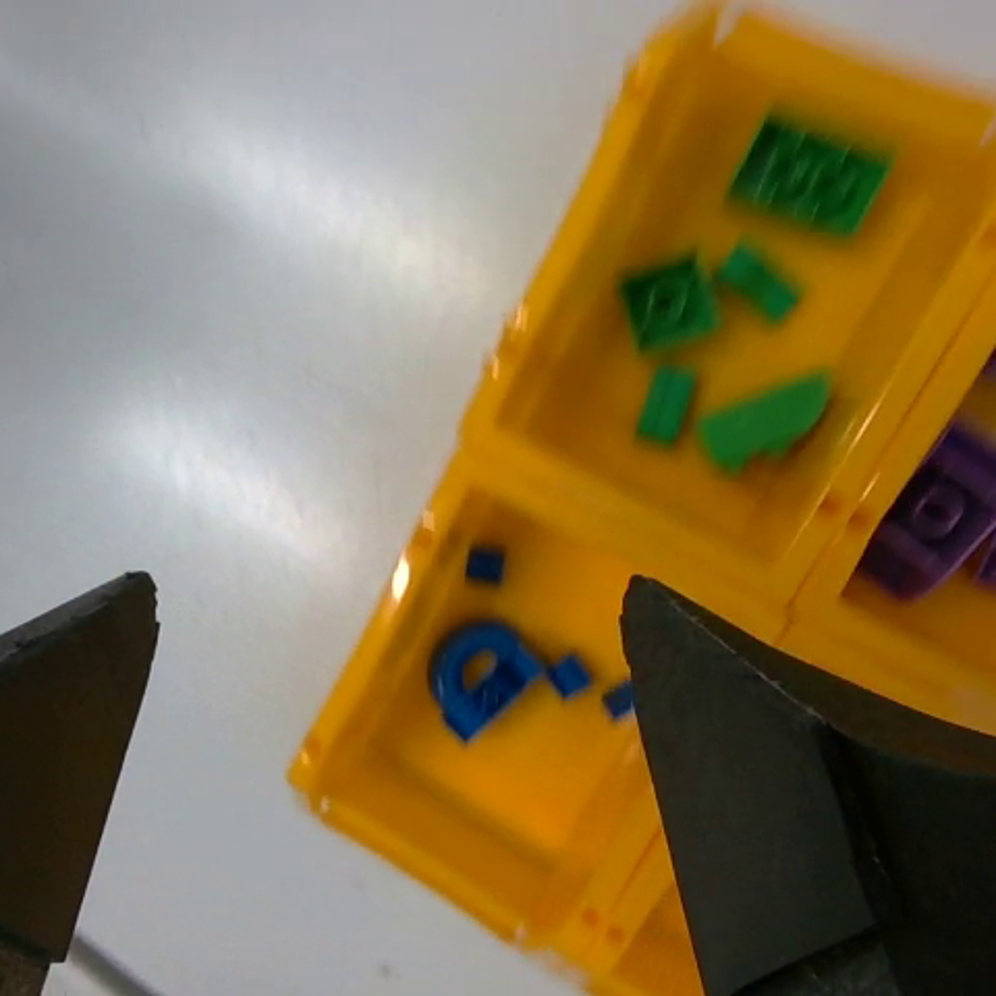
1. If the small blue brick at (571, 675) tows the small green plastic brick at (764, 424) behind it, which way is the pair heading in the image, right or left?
left
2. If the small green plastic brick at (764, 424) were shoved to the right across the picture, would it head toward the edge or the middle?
the edge
